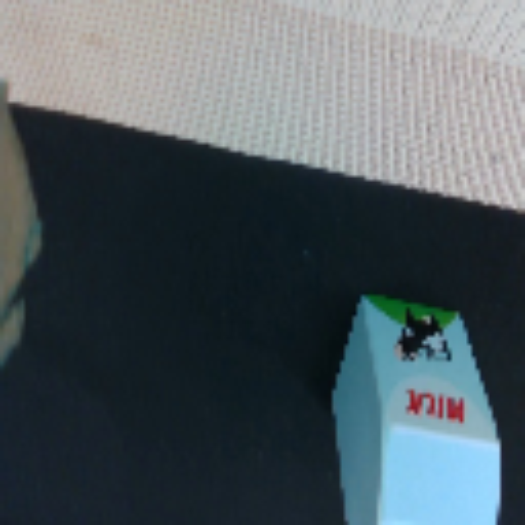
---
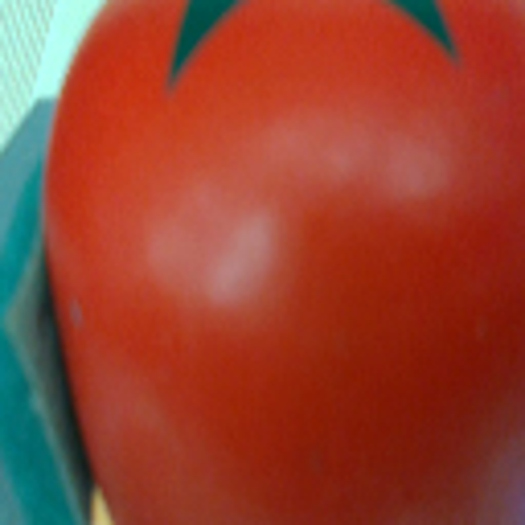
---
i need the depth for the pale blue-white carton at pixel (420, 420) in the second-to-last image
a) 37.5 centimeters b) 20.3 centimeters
b
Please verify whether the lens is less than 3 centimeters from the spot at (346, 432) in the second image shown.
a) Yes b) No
b
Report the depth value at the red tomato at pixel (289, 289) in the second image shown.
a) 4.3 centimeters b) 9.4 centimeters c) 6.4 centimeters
a
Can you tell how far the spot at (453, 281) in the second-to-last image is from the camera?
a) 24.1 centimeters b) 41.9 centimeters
a
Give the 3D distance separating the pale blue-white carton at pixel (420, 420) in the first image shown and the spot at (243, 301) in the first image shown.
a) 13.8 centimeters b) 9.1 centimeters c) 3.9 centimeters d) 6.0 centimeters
b
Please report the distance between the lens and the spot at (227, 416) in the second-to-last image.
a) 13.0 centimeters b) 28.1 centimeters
b
